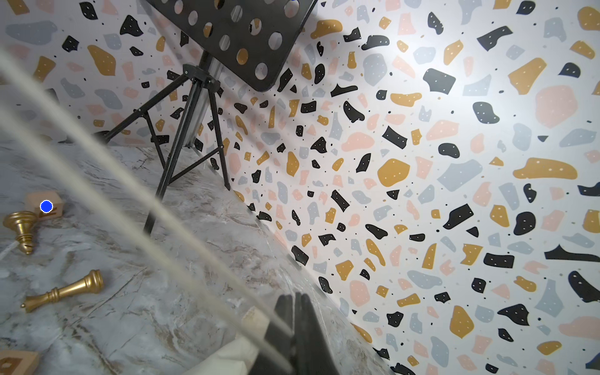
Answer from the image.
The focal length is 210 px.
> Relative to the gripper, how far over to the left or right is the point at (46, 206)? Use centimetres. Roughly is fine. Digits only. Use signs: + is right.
-38
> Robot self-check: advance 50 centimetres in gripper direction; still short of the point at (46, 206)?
No.
